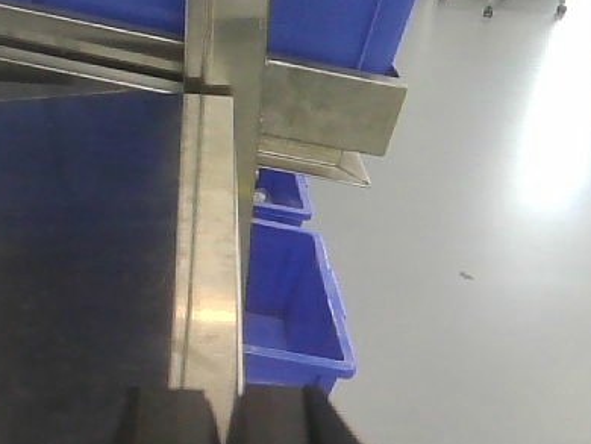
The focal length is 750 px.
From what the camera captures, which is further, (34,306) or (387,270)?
(387,270)

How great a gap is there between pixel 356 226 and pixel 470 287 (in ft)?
1.095

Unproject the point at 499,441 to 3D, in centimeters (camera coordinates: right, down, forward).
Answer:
(34.4, 37.6, 132.8)

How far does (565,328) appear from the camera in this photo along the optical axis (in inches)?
64.49

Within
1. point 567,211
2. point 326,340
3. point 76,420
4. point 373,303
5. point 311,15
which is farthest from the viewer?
point 567,211

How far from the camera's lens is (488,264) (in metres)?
1.833

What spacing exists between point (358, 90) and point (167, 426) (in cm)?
55.1

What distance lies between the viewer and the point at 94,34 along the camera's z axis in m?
0.591

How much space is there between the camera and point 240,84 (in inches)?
22.66

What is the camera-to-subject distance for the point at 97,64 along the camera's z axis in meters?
0.601

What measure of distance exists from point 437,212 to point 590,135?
2.977 feet

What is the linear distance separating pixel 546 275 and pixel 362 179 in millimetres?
1226

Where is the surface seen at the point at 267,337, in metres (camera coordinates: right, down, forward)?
(-0.054, 0.220, 1.434)

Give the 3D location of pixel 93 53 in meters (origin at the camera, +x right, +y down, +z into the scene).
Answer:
(-0.163, -0.136, 0.599)

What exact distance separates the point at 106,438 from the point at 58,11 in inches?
16.92

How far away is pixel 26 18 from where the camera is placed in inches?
22.95

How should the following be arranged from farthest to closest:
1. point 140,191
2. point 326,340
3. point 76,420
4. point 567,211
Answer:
point 567,211 > point 326,340 > point 140,191 > point 76,420

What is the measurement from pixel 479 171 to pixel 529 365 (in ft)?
2.948

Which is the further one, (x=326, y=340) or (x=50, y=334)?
(x=326, y=340)

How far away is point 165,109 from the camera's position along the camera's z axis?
54.4cm

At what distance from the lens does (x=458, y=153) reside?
2416mm

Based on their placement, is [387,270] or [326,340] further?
[387,270]

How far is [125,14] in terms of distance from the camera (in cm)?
62.1
